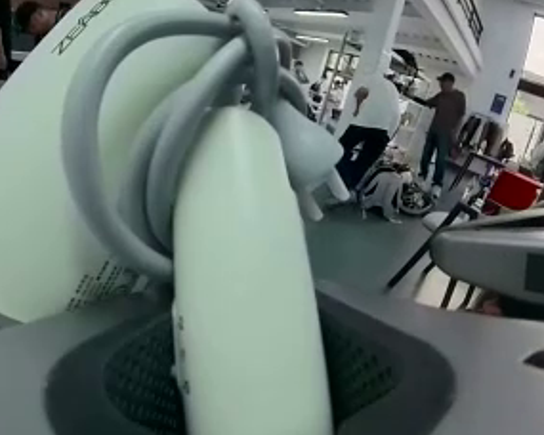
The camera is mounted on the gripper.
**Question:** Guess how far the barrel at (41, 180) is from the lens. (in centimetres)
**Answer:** ~7.7 cm

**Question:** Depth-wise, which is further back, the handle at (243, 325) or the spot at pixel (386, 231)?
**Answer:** the spot at pixel (386, 231)

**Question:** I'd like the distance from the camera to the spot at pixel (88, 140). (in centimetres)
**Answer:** ~6.3 cm

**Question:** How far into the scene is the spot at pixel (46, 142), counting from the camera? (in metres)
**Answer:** ~0.076 m

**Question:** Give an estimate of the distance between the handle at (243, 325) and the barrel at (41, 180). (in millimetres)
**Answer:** ~77 mm

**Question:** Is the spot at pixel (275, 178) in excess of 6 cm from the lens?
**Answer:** yes

